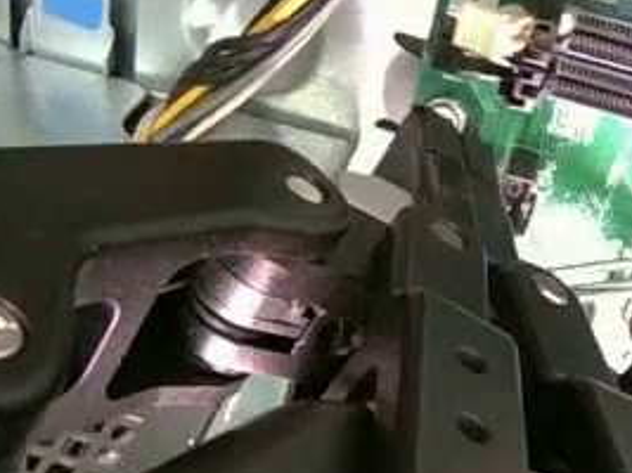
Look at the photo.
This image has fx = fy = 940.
Input: In this picture, how far from the camera is the surface at <235, 39>?
Output: 15.8 centimetres.
Input: How far is the surface at <131, 315> from me, looking through this camera?
Output: 10.4 centimetres.
Input: What depth does the camera see the surface at <370, 467> at?
Output: 8.4 centimetres.
Input: What's the depth to the surface at <3, 65>?
Output: 19.5 centimetres.
